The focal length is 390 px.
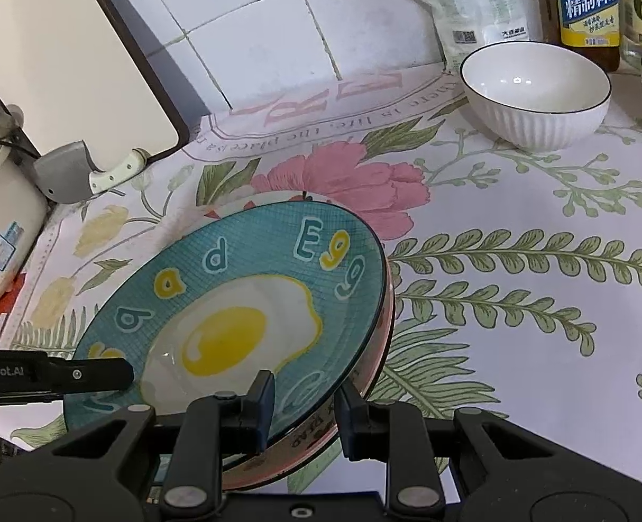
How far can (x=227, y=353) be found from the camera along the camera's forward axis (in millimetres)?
196

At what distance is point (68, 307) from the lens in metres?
0.378

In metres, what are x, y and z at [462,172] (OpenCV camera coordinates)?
(0.108, -0.068, 0.281)

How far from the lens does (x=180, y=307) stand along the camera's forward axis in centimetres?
23.9

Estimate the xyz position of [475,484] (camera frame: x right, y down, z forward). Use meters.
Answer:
(0.032, 0.044, 0.066)

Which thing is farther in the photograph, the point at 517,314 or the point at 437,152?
the point at 437,152

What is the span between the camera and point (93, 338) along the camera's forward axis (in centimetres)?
21.2

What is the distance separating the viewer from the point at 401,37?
1.269ft

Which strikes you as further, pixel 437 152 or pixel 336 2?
pixel 336 2

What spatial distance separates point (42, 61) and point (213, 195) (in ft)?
1.102

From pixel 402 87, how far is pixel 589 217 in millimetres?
241

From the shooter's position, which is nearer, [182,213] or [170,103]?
[182,213]

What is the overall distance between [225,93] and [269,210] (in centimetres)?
31.0

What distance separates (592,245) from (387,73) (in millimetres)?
304

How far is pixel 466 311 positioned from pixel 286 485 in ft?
0.467

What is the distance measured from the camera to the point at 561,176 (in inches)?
9.71

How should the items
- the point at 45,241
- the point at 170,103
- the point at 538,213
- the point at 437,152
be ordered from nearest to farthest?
the point at 538,213, the point at 437,152, the point at 170,103, the point at 45,241

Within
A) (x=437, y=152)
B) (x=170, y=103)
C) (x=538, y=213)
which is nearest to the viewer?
(x=538, y=213)

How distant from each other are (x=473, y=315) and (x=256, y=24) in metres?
0.387

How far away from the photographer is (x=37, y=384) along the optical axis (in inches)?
5.27

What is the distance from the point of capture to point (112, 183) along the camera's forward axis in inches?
19.32

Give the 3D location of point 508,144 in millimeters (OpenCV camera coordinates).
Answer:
(152, -97, 283)

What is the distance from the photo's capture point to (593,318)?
0.183m
